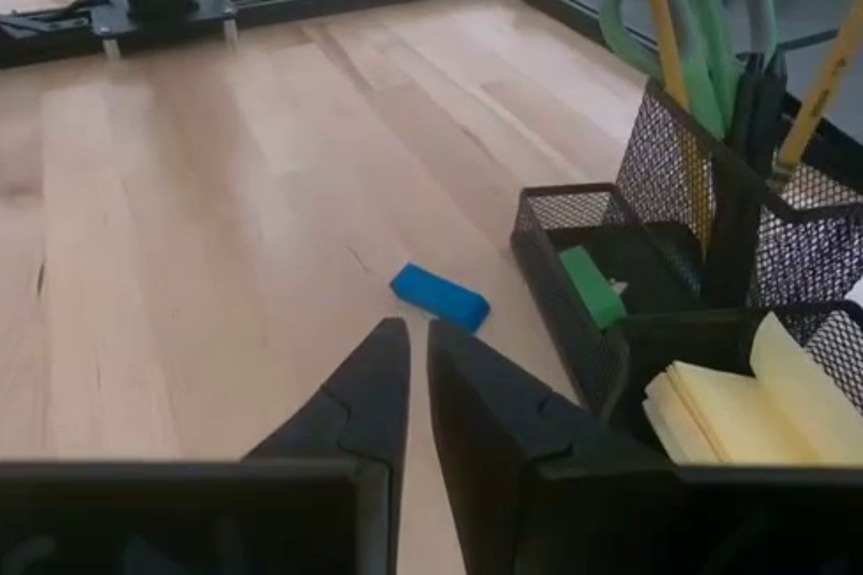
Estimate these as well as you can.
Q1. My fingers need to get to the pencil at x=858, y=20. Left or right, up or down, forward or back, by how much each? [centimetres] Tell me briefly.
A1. Estimate: 16.1 cm right, 6.4 cm up and 11.9 cm forward.

